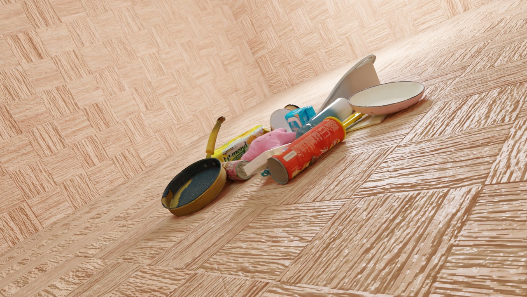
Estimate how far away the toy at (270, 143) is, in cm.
117.2
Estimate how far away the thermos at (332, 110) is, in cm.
105.0
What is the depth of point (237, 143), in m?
1.348
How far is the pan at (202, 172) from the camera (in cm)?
110.2
